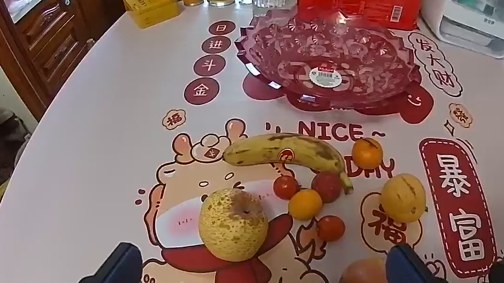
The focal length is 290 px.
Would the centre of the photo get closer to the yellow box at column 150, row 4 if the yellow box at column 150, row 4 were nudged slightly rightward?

yes

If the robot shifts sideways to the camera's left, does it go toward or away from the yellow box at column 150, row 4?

toward

